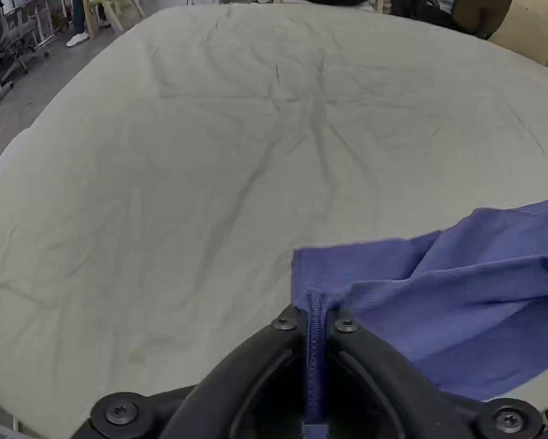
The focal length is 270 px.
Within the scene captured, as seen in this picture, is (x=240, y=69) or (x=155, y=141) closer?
(x=155, y=141)

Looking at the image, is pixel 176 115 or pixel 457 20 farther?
pixel 457 20

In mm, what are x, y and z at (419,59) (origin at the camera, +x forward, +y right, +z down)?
(494, 336, -378)

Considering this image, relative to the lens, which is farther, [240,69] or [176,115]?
[240,69]

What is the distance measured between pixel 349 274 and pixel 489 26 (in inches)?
67.87

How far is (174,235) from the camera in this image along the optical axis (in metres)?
0.26

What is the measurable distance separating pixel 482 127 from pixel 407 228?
0.30 m

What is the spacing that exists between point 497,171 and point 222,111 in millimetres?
419

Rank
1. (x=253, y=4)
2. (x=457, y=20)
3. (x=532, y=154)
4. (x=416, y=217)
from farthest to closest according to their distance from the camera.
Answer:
(x=457, y=20) → (x=253, y=4) → (x=532, y=154) → (x=416, y=217)

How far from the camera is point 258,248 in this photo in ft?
0.82

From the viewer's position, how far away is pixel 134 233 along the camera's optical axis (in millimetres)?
261

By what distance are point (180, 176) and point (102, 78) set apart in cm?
37.7

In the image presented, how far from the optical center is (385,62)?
1.538 ft

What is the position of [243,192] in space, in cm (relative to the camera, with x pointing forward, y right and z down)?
(28.6, -3.2, -2.8)

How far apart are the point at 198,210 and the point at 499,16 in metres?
1.79

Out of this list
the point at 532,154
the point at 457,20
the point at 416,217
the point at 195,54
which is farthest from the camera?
the point at 457,20

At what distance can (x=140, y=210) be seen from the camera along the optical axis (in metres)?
0.28

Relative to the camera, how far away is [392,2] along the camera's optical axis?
1317mm

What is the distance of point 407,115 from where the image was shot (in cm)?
36.2

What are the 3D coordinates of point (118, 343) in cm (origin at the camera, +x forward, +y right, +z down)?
(20.3, -14.1, 11.1)

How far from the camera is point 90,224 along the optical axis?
0.27 meters

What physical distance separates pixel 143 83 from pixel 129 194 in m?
0.26

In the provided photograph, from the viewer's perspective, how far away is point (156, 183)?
29.5 cm
